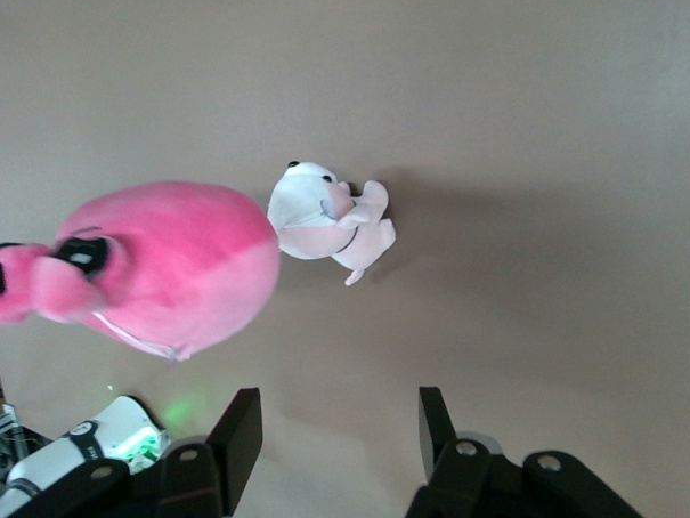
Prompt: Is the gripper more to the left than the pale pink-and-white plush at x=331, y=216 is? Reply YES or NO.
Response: NO.

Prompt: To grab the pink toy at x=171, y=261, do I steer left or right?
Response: Left.

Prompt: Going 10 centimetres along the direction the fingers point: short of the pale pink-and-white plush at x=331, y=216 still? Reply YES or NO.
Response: YES.

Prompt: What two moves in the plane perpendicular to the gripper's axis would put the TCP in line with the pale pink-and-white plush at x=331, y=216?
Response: Left by 2.6 centimetres / up by 5.5 centimetres.

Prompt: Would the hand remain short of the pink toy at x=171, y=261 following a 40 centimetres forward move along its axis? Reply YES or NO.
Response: NO.

